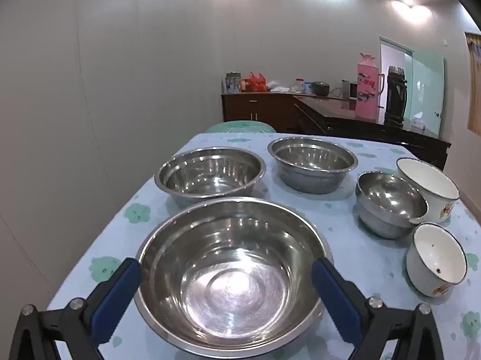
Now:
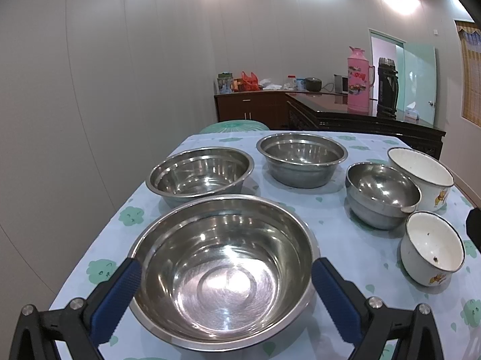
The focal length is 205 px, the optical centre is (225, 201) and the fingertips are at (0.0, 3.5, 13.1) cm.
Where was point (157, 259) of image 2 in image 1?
[165, 260]
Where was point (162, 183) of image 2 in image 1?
[171, 181]
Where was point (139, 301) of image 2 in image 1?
[147, 302]
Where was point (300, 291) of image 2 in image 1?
[312, 301]
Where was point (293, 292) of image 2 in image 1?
[304, 301]
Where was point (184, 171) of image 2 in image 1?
[193, 170]
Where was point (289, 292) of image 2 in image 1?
[300, 301]
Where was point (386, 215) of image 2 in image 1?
[394, 225]
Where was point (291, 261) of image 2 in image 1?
[304, 270]
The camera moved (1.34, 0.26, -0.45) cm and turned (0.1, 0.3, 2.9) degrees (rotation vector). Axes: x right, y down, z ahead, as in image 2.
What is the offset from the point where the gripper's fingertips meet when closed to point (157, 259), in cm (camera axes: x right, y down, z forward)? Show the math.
In image 1: (165, 260)
Lens distortion: too large to triangulate
Depth ≈ 20.6 cm
Right of the camera ≈ -7.3 cm
Down from the camera ≈ 6.3 cm
Offset = (right, down, depth) - fingertips = (-7.3, 6.3, 20.6) - (0.0, 3.5, 13.1) = (-7.3, 2.8, 7.5) cm
Between the fingers? no
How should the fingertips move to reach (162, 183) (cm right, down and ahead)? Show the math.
In image 1: (171, 181)
Lens distortion: small
With the camera's turn undone = (171, 181) rotated by (-0.1, -0.3, -2.9) degrees = (169, 184)
Parallax in x = 169 - 162 = 7 px, too small to triangulate
Depth ≈ 33.1 cm
Right of the camera ≈ -10.5 cm
Down from the camera ≈ -3.0 cm
Offset = (right, down, depth) - fingertips = (-10.5, -3.0, 33.1) - (0.0, 3.5, 13.1) = (-10.5, -6.5, 20.0) cm
Between the fingers? no
